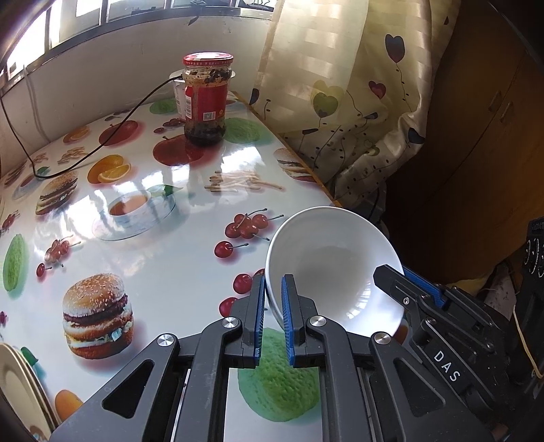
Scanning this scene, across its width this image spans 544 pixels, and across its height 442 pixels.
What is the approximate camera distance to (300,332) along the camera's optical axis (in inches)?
2.91

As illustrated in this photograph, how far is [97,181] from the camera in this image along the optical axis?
8.44 inches

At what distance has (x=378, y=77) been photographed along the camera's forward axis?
0.35 m

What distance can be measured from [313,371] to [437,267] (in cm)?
84.5

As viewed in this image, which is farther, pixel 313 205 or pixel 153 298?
pixel 313 205

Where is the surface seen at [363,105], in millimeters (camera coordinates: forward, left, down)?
(370, -205, -270)

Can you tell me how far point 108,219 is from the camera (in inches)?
7.48

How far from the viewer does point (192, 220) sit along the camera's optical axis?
0.699 ft

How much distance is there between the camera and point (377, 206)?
57.8cm

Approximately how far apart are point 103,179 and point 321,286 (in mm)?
305

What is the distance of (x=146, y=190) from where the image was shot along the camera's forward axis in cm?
22.2

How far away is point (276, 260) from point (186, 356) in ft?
0.29

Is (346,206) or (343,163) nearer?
(343,163)

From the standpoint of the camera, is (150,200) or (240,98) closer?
(150,200)

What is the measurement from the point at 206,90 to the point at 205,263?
8.25 inches

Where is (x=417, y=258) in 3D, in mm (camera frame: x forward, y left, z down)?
(748, -647, 133)

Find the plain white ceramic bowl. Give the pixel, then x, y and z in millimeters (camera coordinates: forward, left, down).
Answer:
(335, 268), at (163, -53, 33)

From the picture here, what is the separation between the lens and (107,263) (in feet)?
0.54
